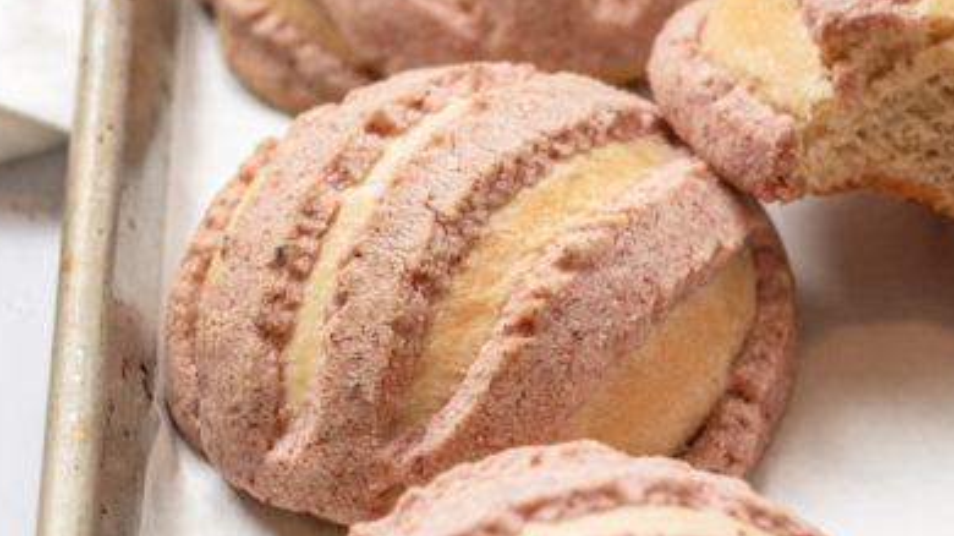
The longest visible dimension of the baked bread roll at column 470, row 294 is 9 cm.
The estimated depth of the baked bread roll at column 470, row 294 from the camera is 45 cm.
